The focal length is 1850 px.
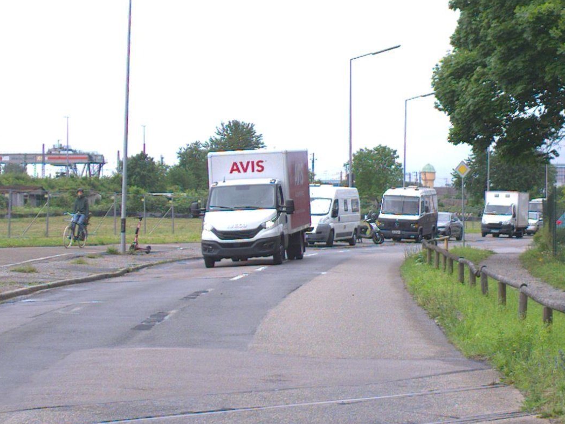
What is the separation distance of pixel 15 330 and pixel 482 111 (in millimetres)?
29511

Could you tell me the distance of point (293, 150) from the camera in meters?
48.9

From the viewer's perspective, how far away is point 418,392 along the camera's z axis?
1526cm

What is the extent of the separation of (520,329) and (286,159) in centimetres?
2952

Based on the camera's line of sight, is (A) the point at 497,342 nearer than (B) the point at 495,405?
No

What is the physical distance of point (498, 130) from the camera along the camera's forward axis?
50.1 m

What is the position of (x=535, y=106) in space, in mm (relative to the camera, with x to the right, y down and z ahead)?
(6597, -2736, 48146)

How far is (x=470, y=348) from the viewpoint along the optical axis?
1957 cm

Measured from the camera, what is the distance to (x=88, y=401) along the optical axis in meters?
14.2

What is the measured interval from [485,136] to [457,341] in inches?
1259

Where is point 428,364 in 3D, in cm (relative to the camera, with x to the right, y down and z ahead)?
(138, 144, 1753)

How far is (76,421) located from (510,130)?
3888 centimetres

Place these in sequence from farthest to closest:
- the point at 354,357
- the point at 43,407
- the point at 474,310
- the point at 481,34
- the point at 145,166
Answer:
the point at 145,166, the point at 481,34, the point at 474,310, the point at 354,357, the point at 43,407

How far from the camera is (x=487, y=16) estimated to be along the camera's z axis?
4605 centimetres

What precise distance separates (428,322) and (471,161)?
122 ft

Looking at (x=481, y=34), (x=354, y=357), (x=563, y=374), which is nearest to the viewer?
(x=563, y=374)

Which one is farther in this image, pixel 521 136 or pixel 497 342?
pixel 521 136

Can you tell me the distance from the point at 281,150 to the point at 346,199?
1018 inches

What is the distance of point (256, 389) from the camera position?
15260mm

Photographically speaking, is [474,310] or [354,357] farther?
[474,310]

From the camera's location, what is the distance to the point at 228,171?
48969 millimetres

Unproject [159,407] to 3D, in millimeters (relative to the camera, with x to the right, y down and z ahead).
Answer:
(-912, 1445, 13798)

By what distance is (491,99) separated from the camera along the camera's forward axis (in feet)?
158
